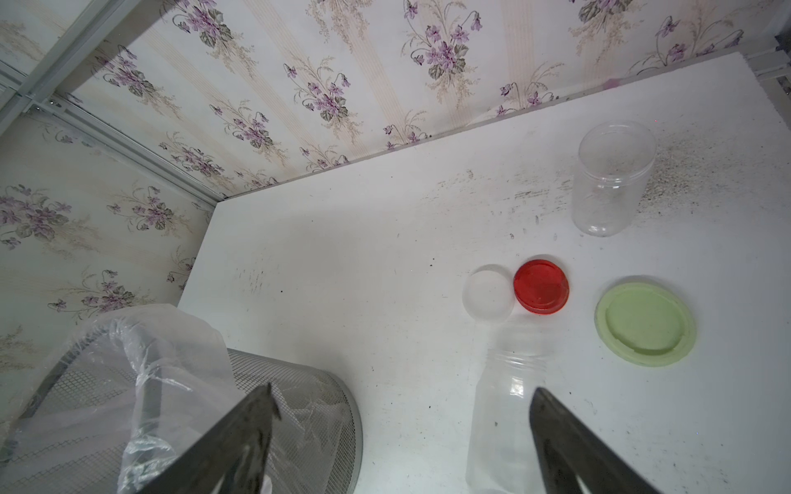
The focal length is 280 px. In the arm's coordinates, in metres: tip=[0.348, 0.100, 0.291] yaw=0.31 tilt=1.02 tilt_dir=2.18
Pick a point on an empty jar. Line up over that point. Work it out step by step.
Empty jar: at (508, 410)
Going straight down, the gripper lands at: (505, 405)
Error right in the image ≈ 0.003 m
Error up in the image ≈ -0.004 m
Image right, in the arm's axes = (cos(yaw), sin(yaw)) = (cos(0.31), sin(0.31)) = (0.952, 0.305)
Image up, in the arm's axes = (-sin(yaw), cos(yaw)) = (-0.305, 0.952)
Move = error right * image right + error up * image up = 0.003 * (0.952, 0.305) + (-0.004) * (-0.305, 0.952) = (0.004, -0.003) m
New position = tip + move = (0.348, 0.100) + (0.004, -0.003) = (0.352, 0.097) m
Length of the move = sqrt(0.004^2 + (-0.003)^2) = 0.005 m
Lined up to begin with (within 0.02 m)? 0.005 < 0.02, so yes
